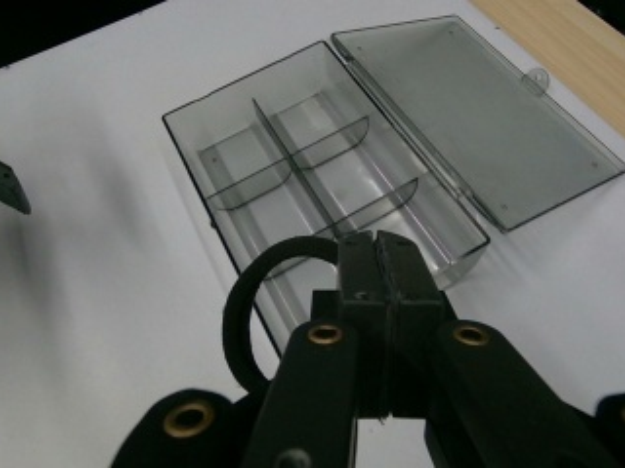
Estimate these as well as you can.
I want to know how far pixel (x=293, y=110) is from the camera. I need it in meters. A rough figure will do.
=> About 0.33 m.
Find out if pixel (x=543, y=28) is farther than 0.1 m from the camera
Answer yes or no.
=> Yes
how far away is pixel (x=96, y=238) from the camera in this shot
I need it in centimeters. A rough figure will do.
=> 31 cm from the camera.
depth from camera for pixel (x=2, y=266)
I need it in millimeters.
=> About 308 mm.
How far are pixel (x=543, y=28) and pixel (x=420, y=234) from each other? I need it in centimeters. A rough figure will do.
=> Estimated: 24 cm.
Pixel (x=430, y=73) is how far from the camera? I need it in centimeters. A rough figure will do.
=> It's 32 cm away.
